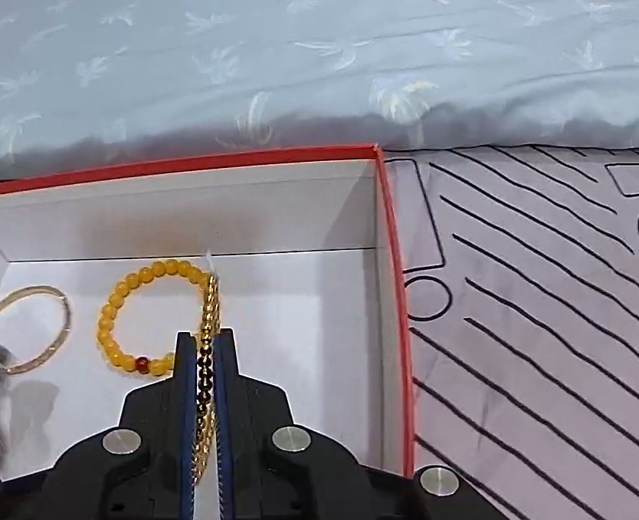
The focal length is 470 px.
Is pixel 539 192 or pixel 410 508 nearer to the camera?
pixel 410 508

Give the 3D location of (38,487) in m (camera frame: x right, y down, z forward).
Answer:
(-0.045, 0.040, 0.064)

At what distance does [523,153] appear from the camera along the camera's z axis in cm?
26.9

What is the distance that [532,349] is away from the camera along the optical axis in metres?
0.198

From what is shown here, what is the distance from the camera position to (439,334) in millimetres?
208

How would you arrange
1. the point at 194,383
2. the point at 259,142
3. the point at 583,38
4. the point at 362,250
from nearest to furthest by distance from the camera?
the point at 194,383 → the point at 362,250 → the point at 259,142 → the point at 583,38

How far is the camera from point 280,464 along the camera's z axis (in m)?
0.076

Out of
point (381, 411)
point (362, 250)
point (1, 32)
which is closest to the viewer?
point (381, 411)

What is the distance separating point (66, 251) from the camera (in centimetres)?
24.1

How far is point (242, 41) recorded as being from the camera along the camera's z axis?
31.2cm

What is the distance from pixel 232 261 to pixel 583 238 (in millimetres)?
190

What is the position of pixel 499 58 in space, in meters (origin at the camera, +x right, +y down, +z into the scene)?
(0.124, -0.126, 0.277)

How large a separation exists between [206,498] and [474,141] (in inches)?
9.12

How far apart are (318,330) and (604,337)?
14.0cm

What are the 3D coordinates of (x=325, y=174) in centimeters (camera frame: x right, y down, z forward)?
(0.3, -3.6, 20.1)

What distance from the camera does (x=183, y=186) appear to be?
0.205 m

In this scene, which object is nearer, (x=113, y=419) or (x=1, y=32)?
(x=113, y=419)

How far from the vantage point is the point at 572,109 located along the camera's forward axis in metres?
0.251

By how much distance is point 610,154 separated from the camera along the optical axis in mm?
264

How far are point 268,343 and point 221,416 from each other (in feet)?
0.403

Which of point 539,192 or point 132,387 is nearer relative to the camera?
point 132,387

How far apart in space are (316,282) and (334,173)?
56 millimetres

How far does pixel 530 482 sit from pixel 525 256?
0.360 ft
